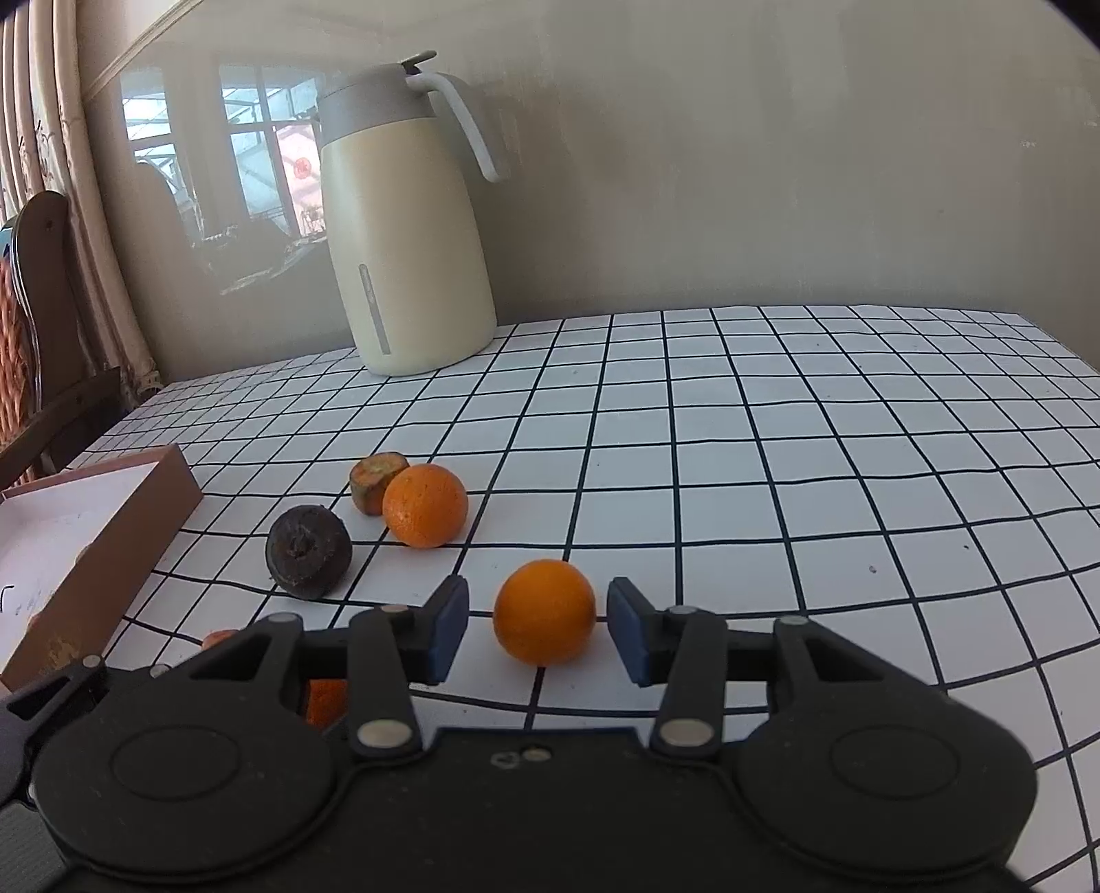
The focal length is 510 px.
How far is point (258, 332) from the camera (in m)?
0.60
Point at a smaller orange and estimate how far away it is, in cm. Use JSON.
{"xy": [425, 503], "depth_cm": 21.8}
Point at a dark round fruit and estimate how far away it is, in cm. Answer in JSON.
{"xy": [307, 550], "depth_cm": 21.1}
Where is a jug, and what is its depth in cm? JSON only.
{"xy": [399, 215], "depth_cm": 36.0}
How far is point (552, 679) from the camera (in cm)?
16.5
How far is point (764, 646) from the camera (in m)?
0.09
